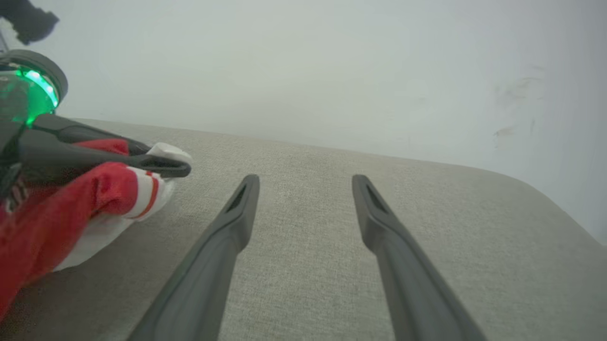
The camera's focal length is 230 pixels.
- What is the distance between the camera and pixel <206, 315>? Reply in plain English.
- Pixel <206, 315> is at a depth of 58mm.
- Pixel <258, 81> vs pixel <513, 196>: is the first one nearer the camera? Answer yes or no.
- no
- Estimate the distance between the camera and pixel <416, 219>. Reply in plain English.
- As far as I can tell, pixel <416, 219> is 265mm from the camera.
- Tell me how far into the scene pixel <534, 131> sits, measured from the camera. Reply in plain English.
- The distance between the lens and pixel <534, 131> is 518mm.
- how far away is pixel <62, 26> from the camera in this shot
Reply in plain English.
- The estimated depth of pixel <62, 26> from the camera is 550mm.
